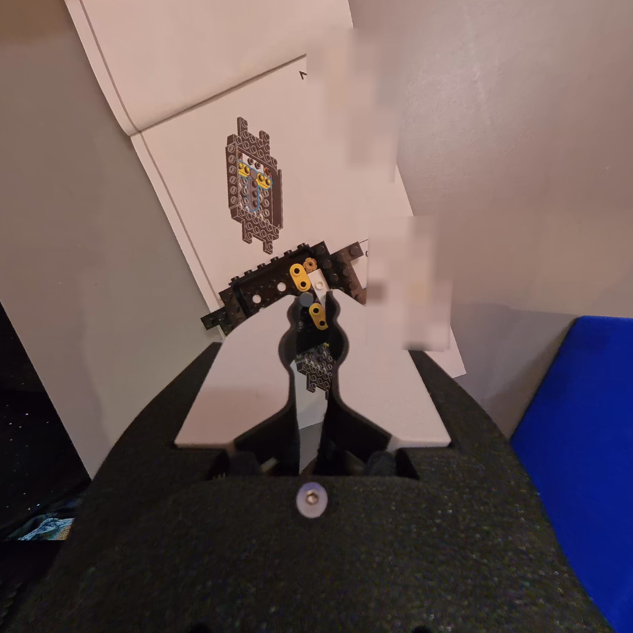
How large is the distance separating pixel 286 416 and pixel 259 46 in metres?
0.177

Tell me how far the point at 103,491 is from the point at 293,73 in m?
0.183

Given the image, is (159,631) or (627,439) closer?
(159,631)

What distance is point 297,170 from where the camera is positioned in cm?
14.4

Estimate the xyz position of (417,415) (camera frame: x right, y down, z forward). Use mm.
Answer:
(26, 26, 69)

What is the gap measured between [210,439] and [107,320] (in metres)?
0.145

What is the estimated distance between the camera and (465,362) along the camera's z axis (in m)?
0.160

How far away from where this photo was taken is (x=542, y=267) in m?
0.149

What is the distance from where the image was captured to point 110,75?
0.454ft

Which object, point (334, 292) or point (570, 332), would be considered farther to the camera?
point (570, 332)

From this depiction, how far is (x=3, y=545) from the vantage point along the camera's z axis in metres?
0.250

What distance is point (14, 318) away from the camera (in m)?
0.164

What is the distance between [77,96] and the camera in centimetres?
14.2

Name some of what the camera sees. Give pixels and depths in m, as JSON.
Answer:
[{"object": "yellow two-hole plate", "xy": [317, 316], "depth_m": 0.140}, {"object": "black brick chassis", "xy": [263, 290], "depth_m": 0.146}, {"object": "tan round stud", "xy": [310, 263], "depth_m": 0.141}, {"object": "open booklet", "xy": [205, 103], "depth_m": 0.140}]

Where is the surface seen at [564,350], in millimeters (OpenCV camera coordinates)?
(141, 20, 151)

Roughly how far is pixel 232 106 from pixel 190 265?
0.285 ft

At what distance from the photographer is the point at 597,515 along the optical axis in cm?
10.5

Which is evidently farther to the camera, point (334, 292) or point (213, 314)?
point (213, 314)
